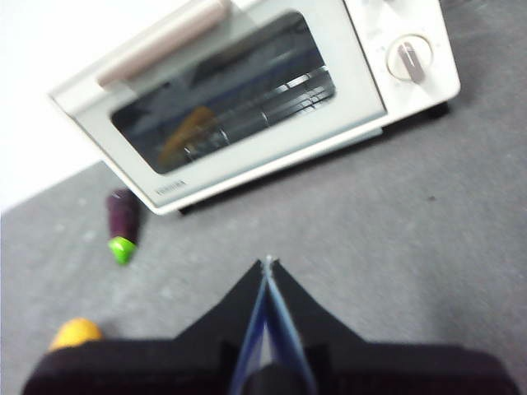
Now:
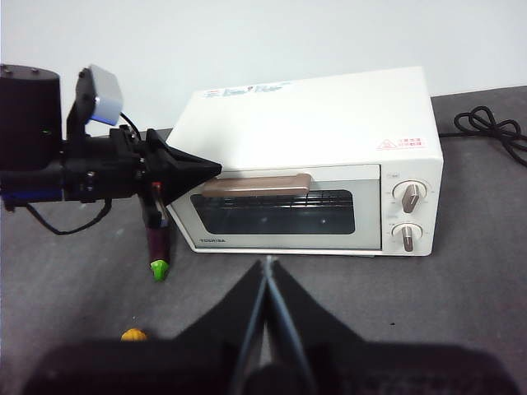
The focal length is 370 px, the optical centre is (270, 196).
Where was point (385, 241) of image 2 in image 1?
[385, 90]
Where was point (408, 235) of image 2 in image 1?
[411, 58]
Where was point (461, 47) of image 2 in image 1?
out of view
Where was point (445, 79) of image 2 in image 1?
out of view
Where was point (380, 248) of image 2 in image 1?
[383, 110]
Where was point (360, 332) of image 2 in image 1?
[384, 226]
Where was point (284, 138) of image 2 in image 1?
out of view
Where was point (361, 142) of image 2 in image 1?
out of view
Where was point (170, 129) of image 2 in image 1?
hidden
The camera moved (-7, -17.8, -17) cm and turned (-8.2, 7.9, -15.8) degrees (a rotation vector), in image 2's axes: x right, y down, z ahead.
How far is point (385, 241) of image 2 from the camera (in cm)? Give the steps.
In image 1: (385, 90)
Lens distortion: small
Without the rotation = (385, 90) rotated by (8.2, -7.9, 15.8) degrees = (367, 65)
Parallax in y = 65 - 241 = -176 px
Pixels from centre = 65 - 196 = -131 px
Depth = (focal length * move down - pixels from centre * move ahead) / parallax = (370 * (-17.8) - (-131) * (-17)) / (-176) = (-6586 - 2227) / (-176) = -8813 / (-176) = 50.1 cm
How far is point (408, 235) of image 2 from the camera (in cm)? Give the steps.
In image 1: (411, 58)
Lens distortion: small
Without the rotation = (411, 58) rotated by (8.2, -7.9, 15.8) degrees = (401, 42)
Parallax in y = 42 - 235 = -193 px
Pixels from centre = 42 - 196 = -154 px
Depth = (focal length * move down - pixels from centre * move ahead) / parallax = (370 * (-17.8) - (-154) * (-17)) / (-193) = (-6586 - 2618) / (-193) = -9204 / (-193) = 47.7 cm
